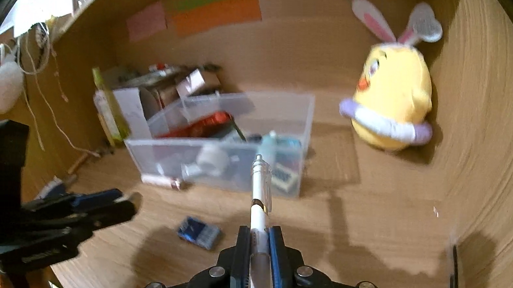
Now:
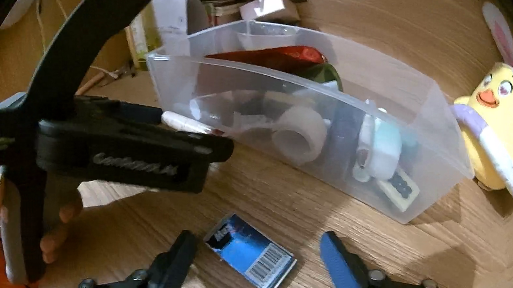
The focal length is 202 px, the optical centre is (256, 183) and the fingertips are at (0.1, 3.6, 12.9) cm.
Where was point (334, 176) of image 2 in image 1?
[240, 184]
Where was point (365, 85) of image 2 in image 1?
[275, 118]
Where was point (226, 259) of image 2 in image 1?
[187, 238]
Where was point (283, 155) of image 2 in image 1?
[212, 182]
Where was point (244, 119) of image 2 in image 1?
[188, 168]
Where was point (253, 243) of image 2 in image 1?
[199, 228]
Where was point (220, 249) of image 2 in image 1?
[184, 235]
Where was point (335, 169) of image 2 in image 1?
[238, 180]
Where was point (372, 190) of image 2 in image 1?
[269, 184]
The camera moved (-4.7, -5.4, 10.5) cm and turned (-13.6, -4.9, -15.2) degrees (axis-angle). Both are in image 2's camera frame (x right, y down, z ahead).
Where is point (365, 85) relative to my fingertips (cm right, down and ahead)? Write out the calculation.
Match in image 1: (275, 118)
Lens distortion: too large to triangulate
Depth by eye ≈ 19.9 cm
Right of the camera ≈ 13.2 cm
Down from the camera ≈ -12.0 cm
Offset = (right, down, depth) - fingertips = (13.2, -12.0, 19.9) - (0.1, 3.6, 12.9) = (13.1, -15.6, 7.0) cm
Would the fingertips close on that exact spot? no
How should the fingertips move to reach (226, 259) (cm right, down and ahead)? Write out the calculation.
Match in image 1: (187, 238)
Lens distortion: small
Corrected for the turn = (187, 238) rotated by (13.6, 4.9, 15.2) degrees = (202, 172)
Disparity in y = 172 - 259 = -87 px
Pixels from centre = 172 - 183 = -11 px
Depth = (focal length · move down - pixels from centre · move ahead) / disparity = (202 · (-5.4) - (-11) · 10.5) / (-87) = (-1090.8 - (-115.5)) / (-87) = -975.3 / (-87) = 11.2 cm
Right of the camera ≈ -1.8 cm
Down from the camera ≈ 4.4 cm
Offset = (right, down, depth) - fingertips = (-1.8, 4.4, 11.2) - (0.1, 3.6, 12.9) = (-1.9, 0.8, -1.7) cm
Would the fingertips close on that exact spot? yes
